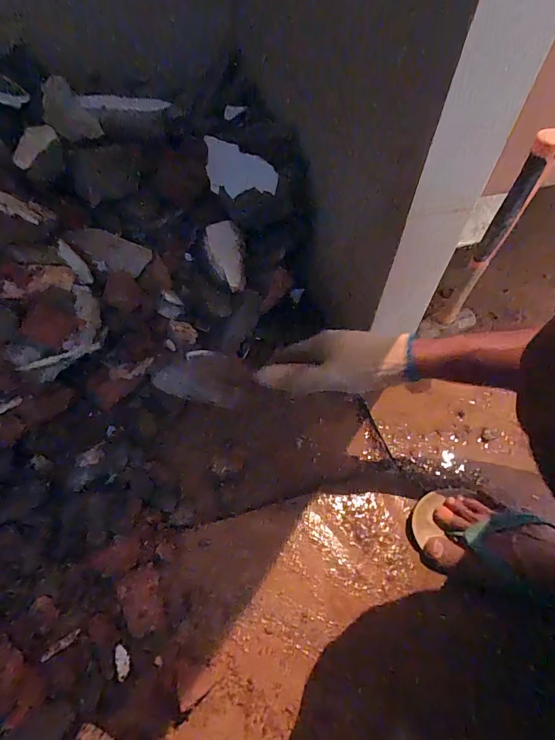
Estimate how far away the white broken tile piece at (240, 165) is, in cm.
58.6
